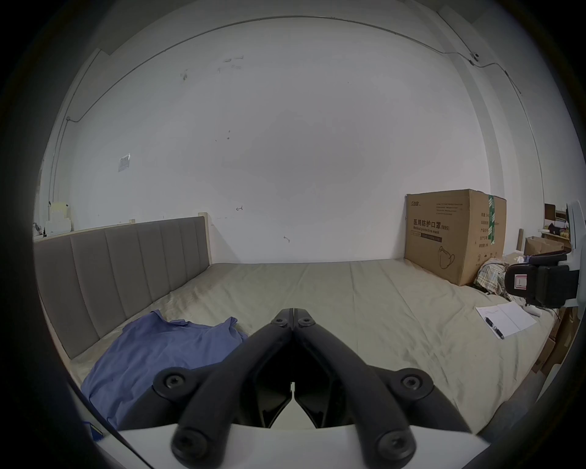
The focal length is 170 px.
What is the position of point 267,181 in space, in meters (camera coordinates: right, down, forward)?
(-0.181, -0.373, 1.163)

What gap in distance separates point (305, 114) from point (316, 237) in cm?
91.0

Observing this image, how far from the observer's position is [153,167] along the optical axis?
45.81 inches

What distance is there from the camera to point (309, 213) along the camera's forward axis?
46.70 inches

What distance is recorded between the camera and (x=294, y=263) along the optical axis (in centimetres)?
123.7

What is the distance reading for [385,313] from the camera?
0.525 m

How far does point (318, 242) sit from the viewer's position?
47.68 inches

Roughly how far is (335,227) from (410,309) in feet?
2.525

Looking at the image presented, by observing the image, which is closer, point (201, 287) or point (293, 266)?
point (201, 287)

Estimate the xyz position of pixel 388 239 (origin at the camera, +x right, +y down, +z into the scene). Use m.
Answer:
(0.725, 0.032, 1.193)

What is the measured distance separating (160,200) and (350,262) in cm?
163.0

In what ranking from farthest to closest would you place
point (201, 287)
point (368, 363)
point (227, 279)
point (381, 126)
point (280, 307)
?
point (381, 126) → point (227, 279) → point (201, 287) → point (280, 307) → point (368, 363)

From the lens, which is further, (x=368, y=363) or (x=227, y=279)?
(x=227, y=279)

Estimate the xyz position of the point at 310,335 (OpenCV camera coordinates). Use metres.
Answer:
(0.008, 0.050, 0.076)

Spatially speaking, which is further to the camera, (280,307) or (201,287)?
(201,287)

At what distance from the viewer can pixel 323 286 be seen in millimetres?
804

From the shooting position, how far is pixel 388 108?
3.339 ft

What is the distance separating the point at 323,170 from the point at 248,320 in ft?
3.361

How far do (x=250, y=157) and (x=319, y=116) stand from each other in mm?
591

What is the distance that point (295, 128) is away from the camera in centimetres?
109.6

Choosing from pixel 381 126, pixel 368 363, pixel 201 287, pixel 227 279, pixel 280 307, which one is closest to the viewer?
pixel 368 363

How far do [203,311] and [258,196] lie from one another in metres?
0.842

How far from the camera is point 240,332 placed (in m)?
0.461
